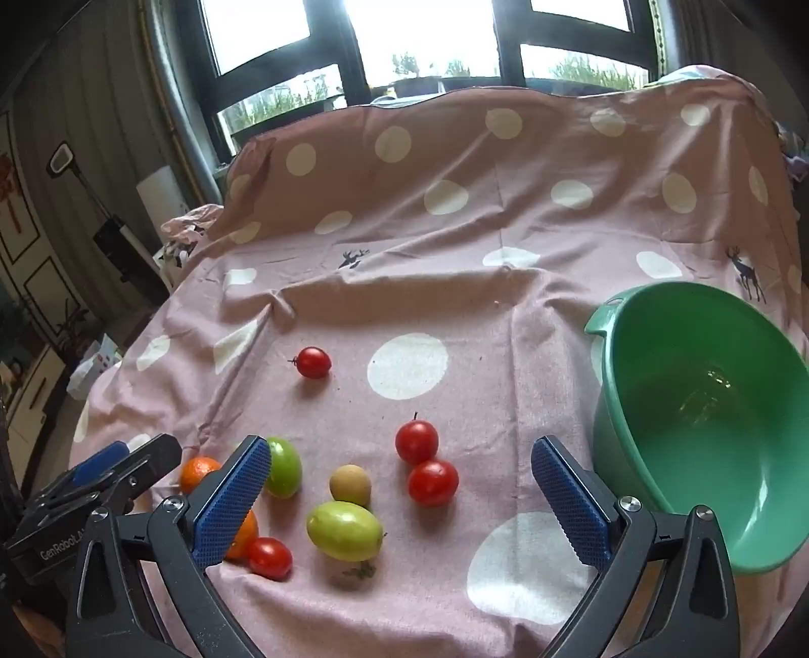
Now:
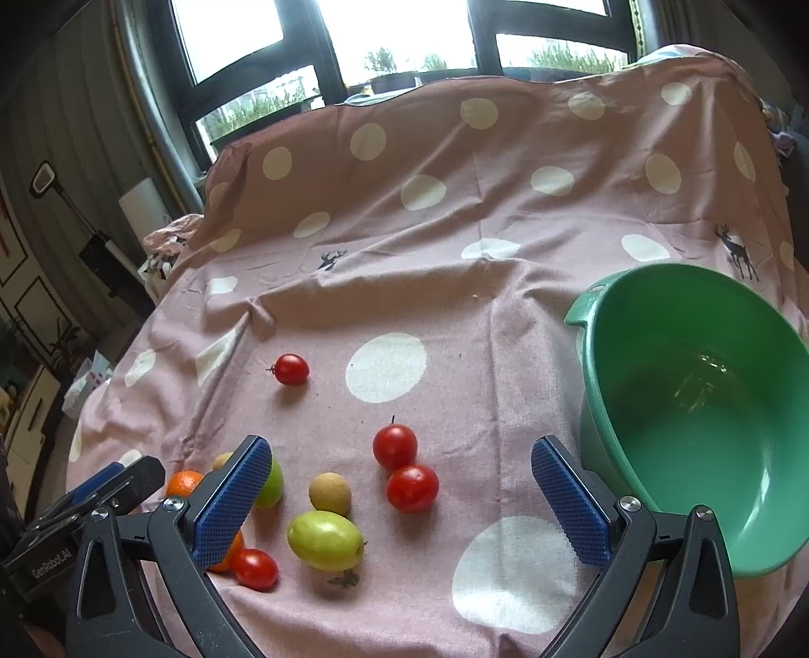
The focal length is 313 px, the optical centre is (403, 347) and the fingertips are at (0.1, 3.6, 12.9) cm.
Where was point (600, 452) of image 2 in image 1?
[617, 454]
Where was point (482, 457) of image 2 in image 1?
[500, 455]
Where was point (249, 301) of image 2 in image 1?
[271, 294]
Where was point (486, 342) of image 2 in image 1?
[507, 347]
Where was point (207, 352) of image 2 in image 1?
[226, 341]
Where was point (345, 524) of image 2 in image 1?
[366, 515]
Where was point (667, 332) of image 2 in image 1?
[678, 346]
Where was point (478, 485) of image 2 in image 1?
[495, 482]
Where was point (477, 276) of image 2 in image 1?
[499, 283]
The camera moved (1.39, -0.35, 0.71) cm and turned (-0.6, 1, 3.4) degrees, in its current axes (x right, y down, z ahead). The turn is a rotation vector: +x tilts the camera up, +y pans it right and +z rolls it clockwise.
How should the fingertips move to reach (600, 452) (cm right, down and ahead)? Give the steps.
Same point in image 1: (617, 454)
Lens distortion: noticeable, but triangulation still works here
Without the rotation = (617, 454) rotated by (0.6, -1, -3.4) degrees = (614, 437)
Shift in y = 437 - 452 = -15 px
Pixels from centre = 437 - 347 = 90 px
Depth = (focal length × move down - pixels from centre × move ahead) / shift = (313 × (-0.35) - 90 × 0.71) / (-15) = (-109.55 - 63.9) / (-15) = -173.45 / (-15) = 11.6 cm
Right of the camera ≈ 9.0 cm
Down from the camera ≈ 4.8 cm
From the fingertips = (right, down, depth) - fingertips = (9.0, 4.8, 11.6) - (0.1, 3.6, 12.9) = (8.9, 1.2, -1.3) cm
Between the fingers? no
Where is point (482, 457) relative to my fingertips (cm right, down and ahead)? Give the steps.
Same point in image 1: (500, 455)
Lens distortion: too large to triangulate
Depth by eye ≈ 17.3 cm
Right of the camera ≈ 4.7 cm
Down from the camera ≈ 6.5 cm
From the fingertips = (right, down, depth) - fingertips = (4.7, 6.5, 17.3) - (0.1, 3.6, 12.9) = (4.6, 2.9, 4.4) cm
Between the fingers? no
